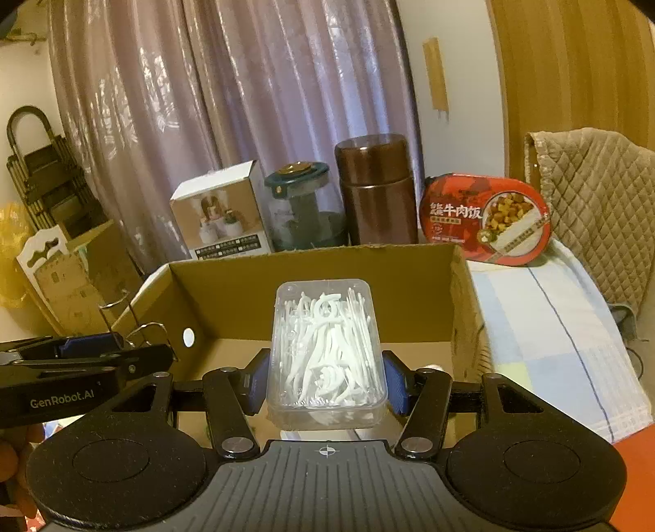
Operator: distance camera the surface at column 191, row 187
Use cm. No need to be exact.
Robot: 43
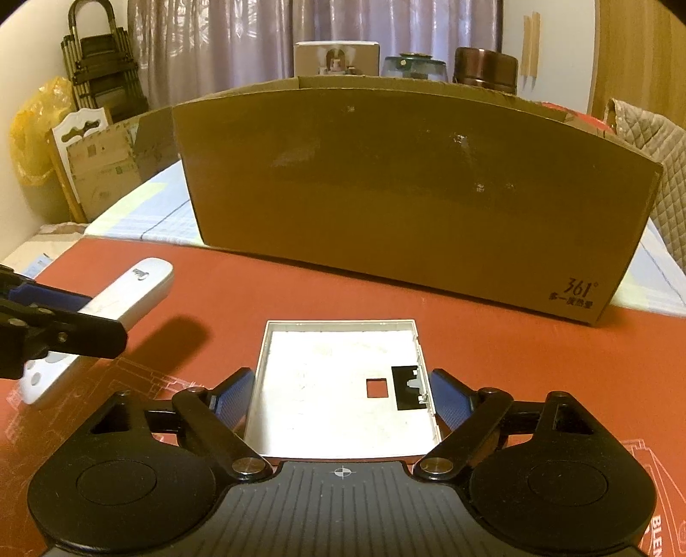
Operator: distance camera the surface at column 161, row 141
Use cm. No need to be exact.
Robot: 93
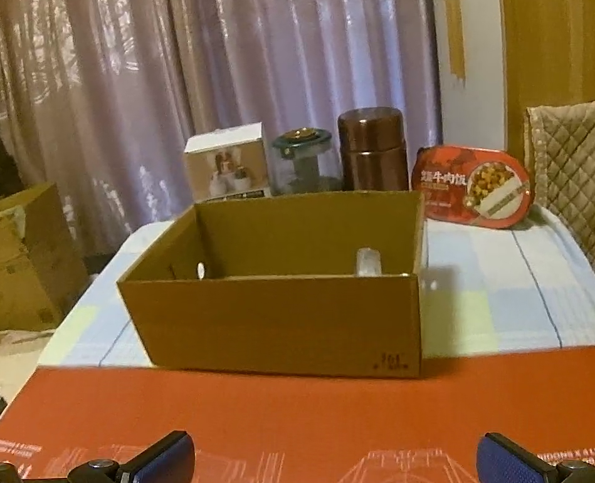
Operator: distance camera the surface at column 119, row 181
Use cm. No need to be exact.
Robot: 186
